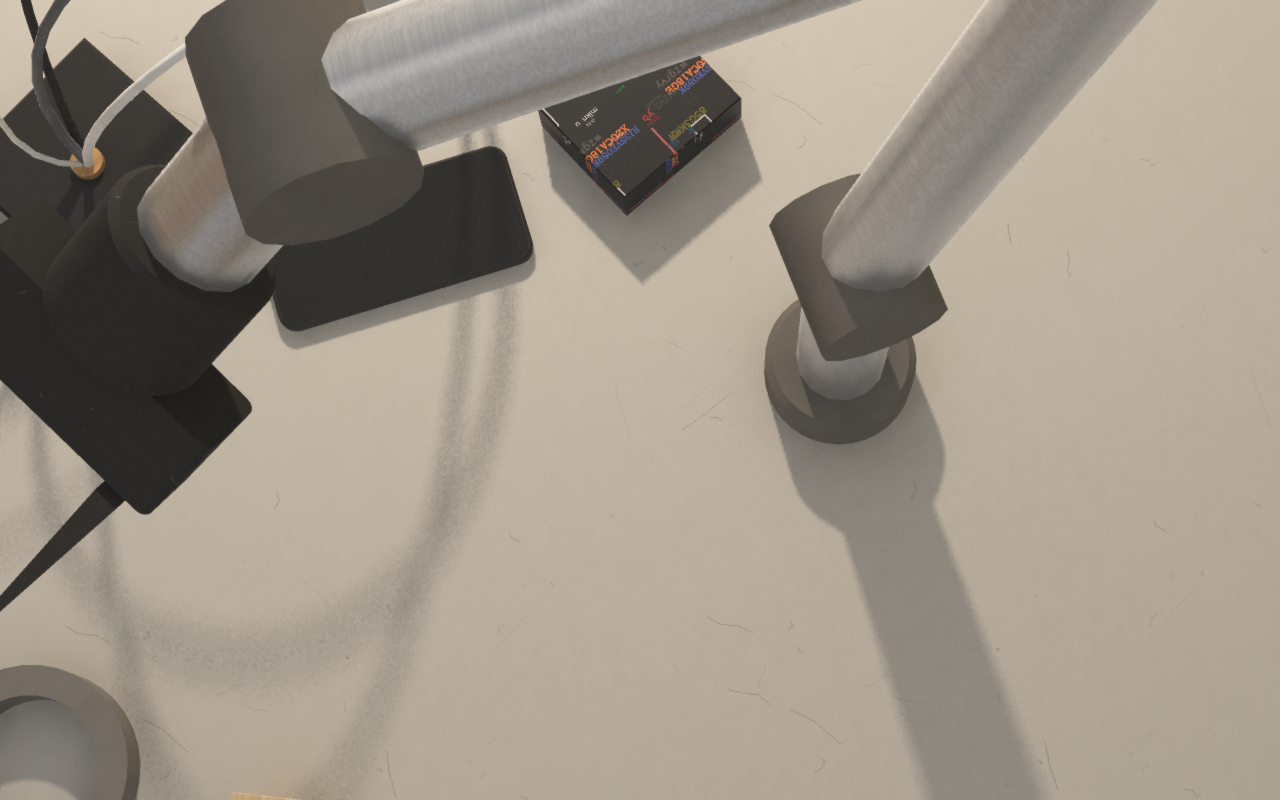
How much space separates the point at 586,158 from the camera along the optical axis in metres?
1.147

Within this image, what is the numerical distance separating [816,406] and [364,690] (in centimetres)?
27.9

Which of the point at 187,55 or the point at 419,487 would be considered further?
the point at 419,487

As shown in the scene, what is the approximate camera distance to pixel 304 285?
1159 millimetres

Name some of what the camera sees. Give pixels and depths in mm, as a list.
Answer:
- phone (410,245): 1162 mm

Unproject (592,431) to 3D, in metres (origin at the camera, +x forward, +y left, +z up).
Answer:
(1.141, 0.026, -0.017)

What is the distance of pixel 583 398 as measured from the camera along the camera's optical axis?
1145 mm

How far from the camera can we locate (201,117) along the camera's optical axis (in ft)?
3.916

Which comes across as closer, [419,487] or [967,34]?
[967,34]

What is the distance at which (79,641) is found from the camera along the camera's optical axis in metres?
1.125

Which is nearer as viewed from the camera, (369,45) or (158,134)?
(369,45)

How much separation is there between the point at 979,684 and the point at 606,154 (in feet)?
1.128

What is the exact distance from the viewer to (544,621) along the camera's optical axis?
3.665 feet

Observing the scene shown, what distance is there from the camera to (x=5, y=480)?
1.148m

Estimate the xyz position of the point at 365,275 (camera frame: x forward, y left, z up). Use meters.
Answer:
(1.159, 0.150, 0.068)

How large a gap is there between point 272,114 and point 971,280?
0.575 meters

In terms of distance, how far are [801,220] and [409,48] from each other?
31.7 centimetres

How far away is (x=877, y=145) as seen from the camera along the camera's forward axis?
3.846 ft
